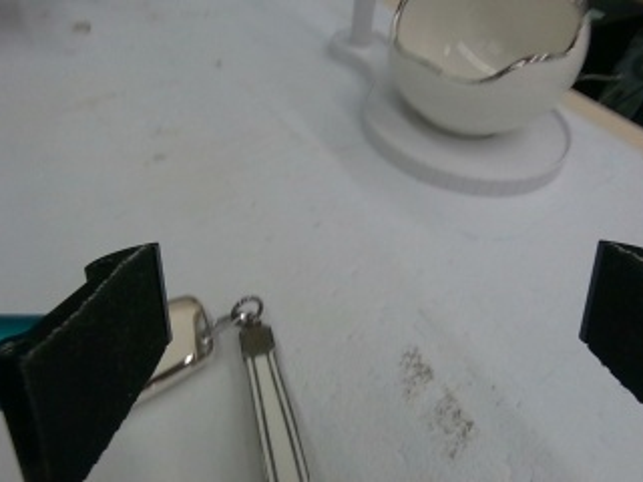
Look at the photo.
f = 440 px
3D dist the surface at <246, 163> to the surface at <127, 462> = 200 millimetres
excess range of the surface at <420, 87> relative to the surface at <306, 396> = 93 millimetres
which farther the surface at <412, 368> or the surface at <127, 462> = The surface at <412, 368>
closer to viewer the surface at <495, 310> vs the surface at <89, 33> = The surface at <495, 310>
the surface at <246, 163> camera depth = 312 millimetres
